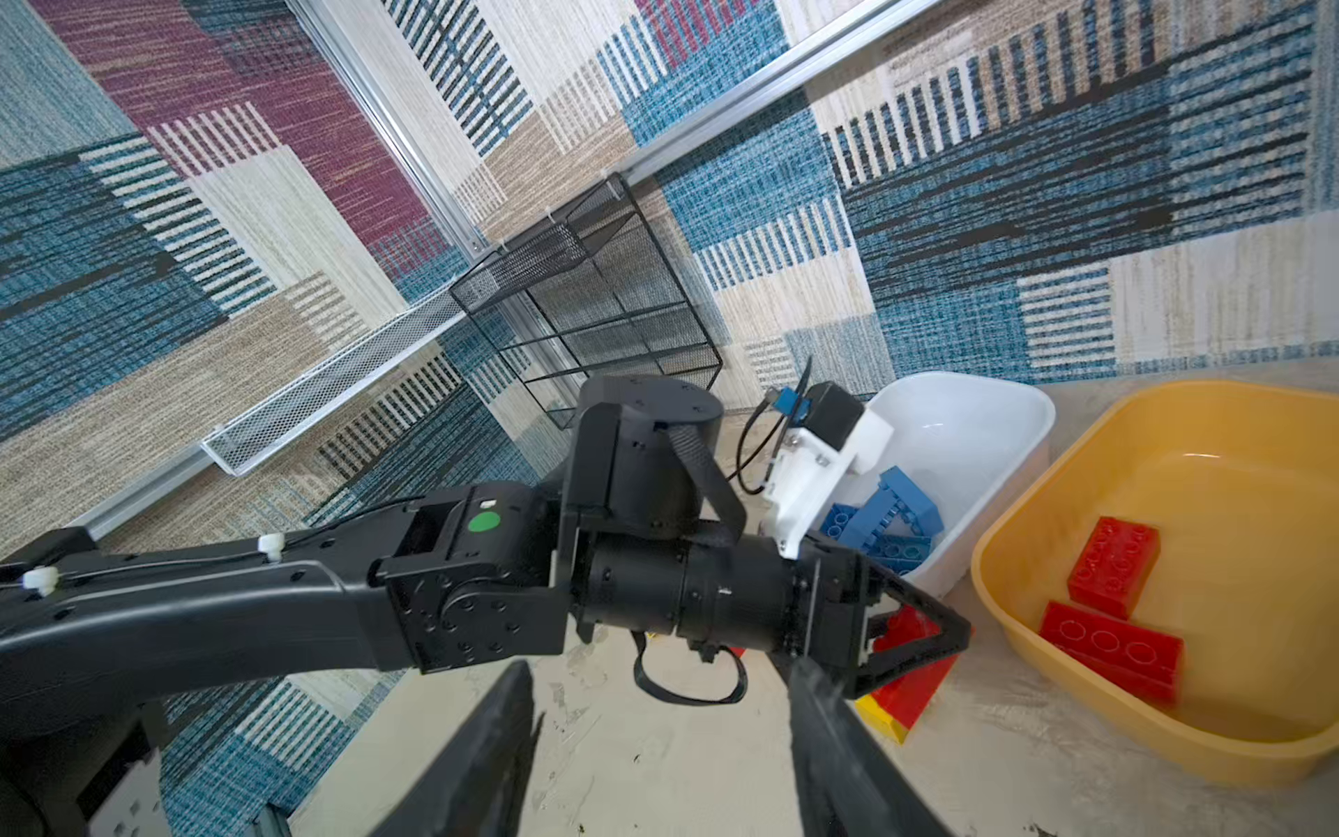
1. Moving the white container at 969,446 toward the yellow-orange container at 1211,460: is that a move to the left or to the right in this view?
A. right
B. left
A
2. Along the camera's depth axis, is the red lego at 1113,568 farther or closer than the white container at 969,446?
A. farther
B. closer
B
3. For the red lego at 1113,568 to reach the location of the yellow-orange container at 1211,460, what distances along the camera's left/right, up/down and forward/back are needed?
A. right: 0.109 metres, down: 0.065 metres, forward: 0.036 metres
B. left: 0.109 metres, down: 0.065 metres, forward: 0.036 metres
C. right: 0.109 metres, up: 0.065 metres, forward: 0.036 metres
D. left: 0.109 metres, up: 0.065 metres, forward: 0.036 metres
C
